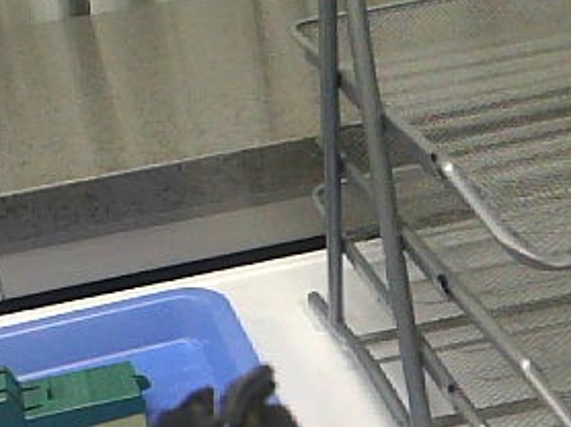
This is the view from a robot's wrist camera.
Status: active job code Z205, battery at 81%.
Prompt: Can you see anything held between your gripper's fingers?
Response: No, I can't see anything held between the dark fingertips at the bottom edge.

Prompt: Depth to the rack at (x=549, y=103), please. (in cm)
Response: 57.4 centimetres.

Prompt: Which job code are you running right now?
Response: The active job code is Z205.

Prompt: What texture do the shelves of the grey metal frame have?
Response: They have a fine wire mesh texture.

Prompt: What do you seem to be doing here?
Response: I seem to be working near a blue tray with a green object in it, perhaps to pick something up or put it down, but the exact task isn't clear.

